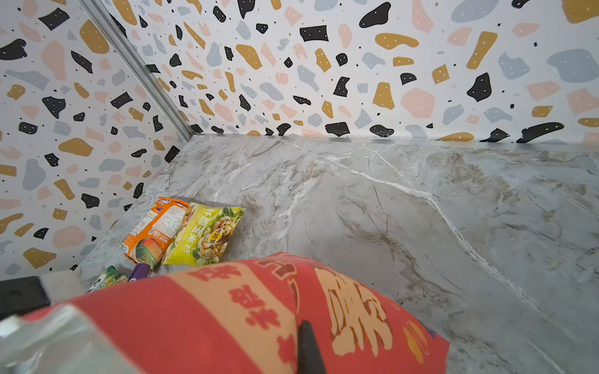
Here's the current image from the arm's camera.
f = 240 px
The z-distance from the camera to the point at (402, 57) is 42 centimetres.
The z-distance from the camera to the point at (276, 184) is 52 centimetres.
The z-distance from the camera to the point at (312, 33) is 45 centimetres.
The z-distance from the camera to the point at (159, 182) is 68 centimetres.
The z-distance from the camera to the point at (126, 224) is 61 centimetres.
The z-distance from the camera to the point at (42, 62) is 53 centimetres.
